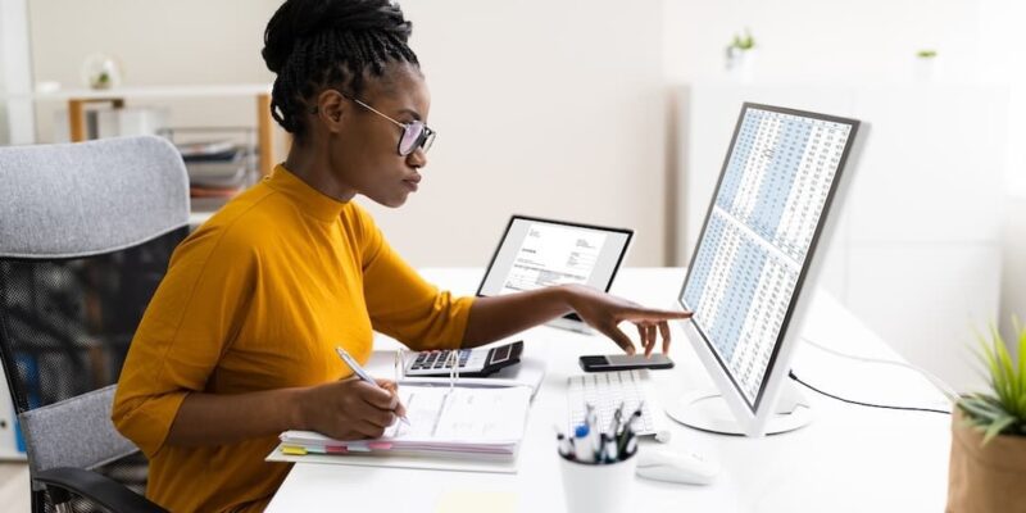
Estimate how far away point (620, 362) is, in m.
1.573
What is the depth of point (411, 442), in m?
1.178
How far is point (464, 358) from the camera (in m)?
1.562
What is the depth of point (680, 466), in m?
1.119
